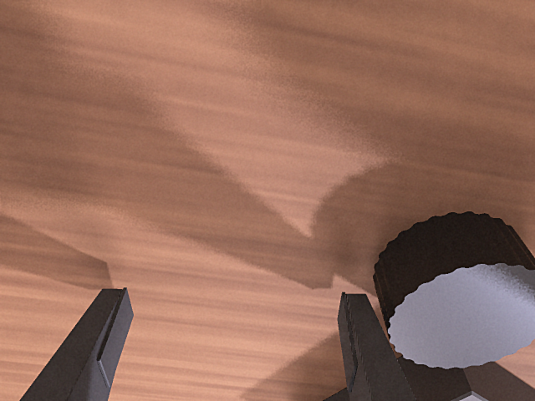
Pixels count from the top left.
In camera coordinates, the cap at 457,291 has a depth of one hundred fifteen millimetres.
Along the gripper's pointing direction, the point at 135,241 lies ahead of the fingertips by six millimetres.
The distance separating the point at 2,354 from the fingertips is one hundred millimetres.
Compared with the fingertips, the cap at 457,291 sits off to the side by sixty-two millimetres right.
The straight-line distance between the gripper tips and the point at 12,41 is ninety-four millimetres.
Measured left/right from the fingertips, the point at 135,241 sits thirty millimetres left.
